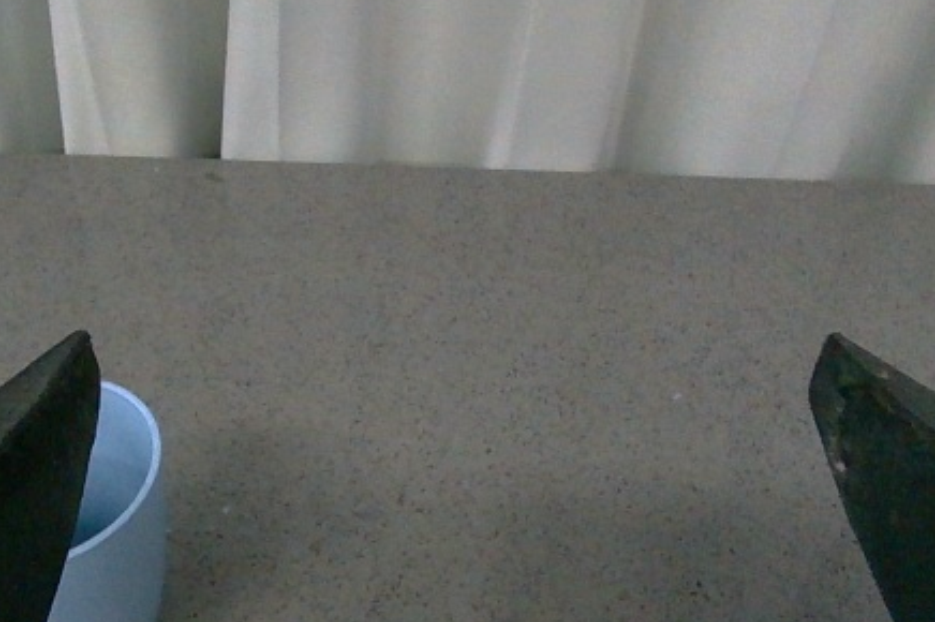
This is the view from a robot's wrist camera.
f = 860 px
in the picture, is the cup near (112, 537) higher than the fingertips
no

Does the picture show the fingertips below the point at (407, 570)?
no

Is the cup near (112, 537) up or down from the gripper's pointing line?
down

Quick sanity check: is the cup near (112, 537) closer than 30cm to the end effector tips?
yes

